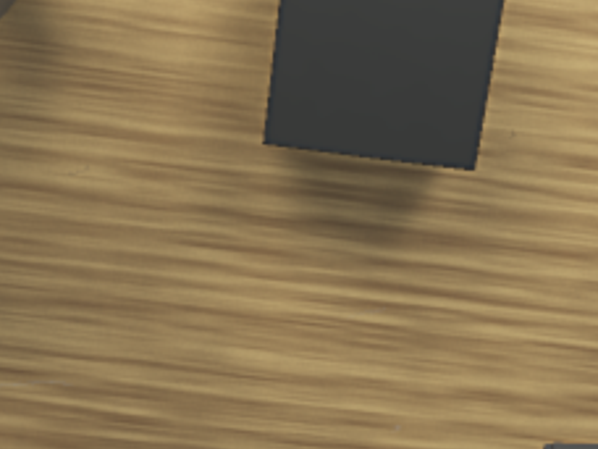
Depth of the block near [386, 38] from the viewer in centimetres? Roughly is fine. 28cm
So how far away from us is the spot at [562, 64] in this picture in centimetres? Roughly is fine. 33cm
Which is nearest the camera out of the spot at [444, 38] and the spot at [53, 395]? the spot at [444, 38]
